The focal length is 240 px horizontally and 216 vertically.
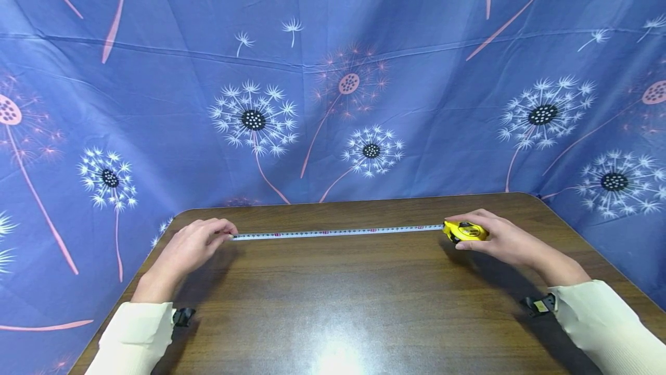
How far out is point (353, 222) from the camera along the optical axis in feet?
2.069

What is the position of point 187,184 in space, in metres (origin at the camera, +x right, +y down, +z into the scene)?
(-0.359, -0.011, 0.624)

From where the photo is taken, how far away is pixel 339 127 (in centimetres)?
53.5

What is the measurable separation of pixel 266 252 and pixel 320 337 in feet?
0.749

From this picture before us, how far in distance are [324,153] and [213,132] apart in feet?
0.811

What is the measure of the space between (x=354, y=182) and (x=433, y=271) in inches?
11.40

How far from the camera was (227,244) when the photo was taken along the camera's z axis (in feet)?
1.929

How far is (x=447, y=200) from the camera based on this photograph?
67.9 cm

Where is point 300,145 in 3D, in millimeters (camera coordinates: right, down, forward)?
(-59, -107, 543)

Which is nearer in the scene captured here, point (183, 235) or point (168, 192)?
point (183, 235)

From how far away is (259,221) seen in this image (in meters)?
0.645

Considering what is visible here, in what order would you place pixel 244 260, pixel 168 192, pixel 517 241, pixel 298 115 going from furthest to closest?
pixel 168 192, pixel 244 260, pixel 298 115, pixel 517 241

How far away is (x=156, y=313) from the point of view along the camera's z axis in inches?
13.51

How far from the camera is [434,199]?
2.258ft

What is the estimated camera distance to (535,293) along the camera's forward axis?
453 millimetres

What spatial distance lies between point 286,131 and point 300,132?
3.0 centimetres

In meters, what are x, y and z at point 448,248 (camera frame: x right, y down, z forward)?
(0.273, 0.149, 0.539)

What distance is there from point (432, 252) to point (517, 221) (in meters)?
0.257

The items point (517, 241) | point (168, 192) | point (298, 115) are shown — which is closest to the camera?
point (517, 241)

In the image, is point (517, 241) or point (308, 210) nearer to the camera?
point (517, 241)

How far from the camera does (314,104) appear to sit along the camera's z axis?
469mm

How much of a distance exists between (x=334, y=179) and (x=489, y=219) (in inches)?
13.89

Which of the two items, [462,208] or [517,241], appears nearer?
[517,241]
